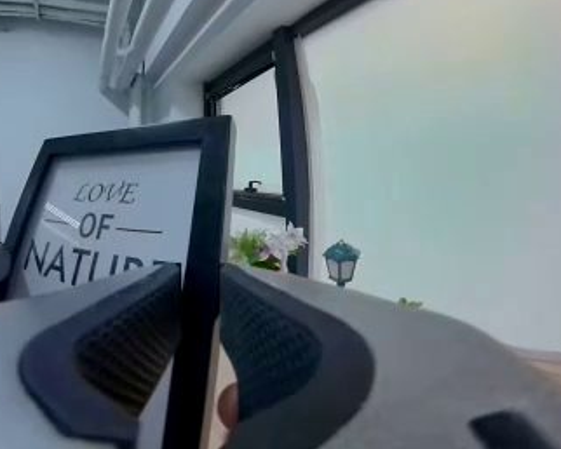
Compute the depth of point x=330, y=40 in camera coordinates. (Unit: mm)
approx. 969 millimetres
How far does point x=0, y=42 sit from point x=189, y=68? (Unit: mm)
approx. 2281 millimetres
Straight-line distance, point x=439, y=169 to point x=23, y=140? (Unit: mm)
approx. 3085 millimetres
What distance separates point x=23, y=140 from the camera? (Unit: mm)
approx. 1636 millimetres
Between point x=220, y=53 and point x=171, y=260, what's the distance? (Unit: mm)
approx. 1537 millimetres
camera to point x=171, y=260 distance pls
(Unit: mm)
approx. 120 millimetres
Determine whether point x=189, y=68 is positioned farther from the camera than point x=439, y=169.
yes
